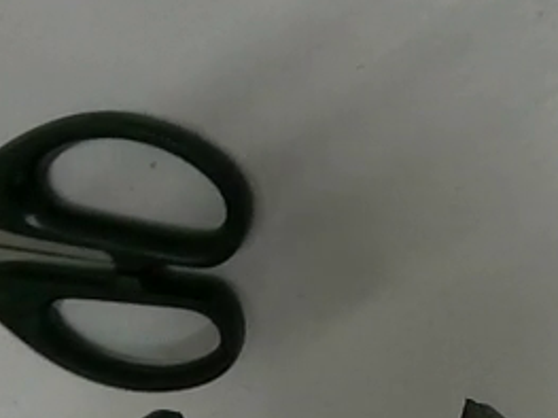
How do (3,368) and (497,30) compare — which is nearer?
(497,30)

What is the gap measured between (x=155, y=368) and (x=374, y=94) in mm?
83

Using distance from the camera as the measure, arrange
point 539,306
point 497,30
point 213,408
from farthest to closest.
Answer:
point 213,408
point 539,306
point 497,30

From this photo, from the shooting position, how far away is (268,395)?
205 millimetres

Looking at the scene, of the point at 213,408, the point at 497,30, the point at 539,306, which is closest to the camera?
the point at 497,30

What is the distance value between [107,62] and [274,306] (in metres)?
0.064

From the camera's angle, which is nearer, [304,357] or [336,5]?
[336,5]

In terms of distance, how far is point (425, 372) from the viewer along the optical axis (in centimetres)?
19.6

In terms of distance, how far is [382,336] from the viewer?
0.635 ft

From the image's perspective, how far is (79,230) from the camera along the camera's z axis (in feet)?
0.604

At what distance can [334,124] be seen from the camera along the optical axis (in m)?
0.175

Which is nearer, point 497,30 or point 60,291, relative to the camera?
point 497,30

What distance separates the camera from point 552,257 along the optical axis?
0.180 metres

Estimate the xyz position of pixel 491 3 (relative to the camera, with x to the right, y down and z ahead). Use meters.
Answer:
(0.040, -0.039, 0.161)

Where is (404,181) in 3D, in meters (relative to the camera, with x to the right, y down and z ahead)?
(0.026, -0.006, 0.177)

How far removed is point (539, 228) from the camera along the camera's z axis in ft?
0.582

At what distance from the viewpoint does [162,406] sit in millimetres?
210

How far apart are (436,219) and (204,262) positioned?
50 mm

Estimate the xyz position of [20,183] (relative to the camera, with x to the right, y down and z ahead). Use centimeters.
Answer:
(-5.4, -0.5, 18.3)

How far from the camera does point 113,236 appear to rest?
0.603 feet

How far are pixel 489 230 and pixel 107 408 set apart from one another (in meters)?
0.105

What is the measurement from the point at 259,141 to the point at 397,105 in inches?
1.16

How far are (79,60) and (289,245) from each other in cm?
5.7
